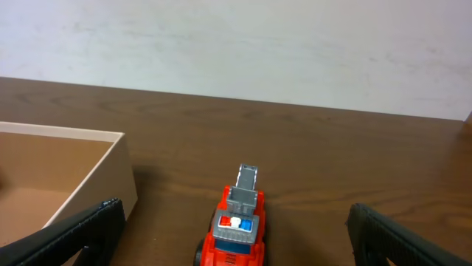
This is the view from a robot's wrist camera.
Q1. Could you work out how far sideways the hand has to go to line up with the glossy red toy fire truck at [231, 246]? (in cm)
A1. left by 0.2 centimetres

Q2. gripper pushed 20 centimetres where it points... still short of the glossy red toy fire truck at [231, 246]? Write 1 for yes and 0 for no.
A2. 0

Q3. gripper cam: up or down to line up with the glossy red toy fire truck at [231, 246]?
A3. down

